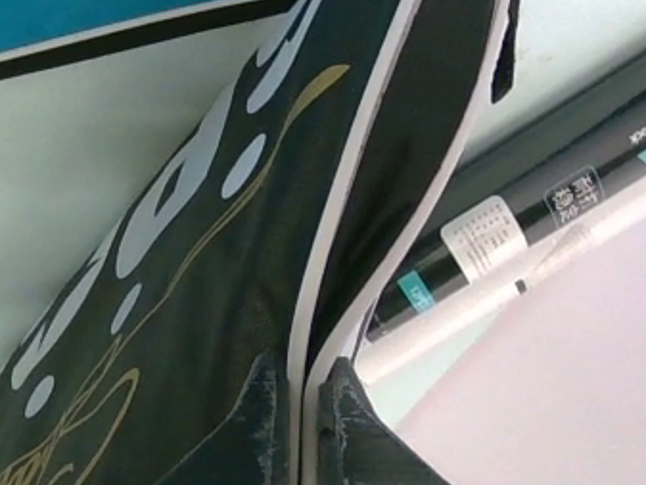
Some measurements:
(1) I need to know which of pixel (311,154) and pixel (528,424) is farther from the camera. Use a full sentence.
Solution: Between pixel (528,424) and pixel (311,154), the one that lies farther from the camera is pixel (528,424).
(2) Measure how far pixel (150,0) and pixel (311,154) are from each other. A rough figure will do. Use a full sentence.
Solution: distance from pixel (150,0) to pixel (311,154) is roughly 0.13 m
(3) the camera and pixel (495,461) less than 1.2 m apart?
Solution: yes
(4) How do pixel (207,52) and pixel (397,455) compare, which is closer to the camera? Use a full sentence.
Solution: Of pixel (207,52) and pixel (397,455), nearest the camera position is pixel (397,455).
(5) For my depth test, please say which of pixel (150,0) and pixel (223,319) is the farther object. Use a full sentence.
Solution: Of pixel (150,0) and pixel (223,319), the more distant from the viewpoint is pixel (150,0).
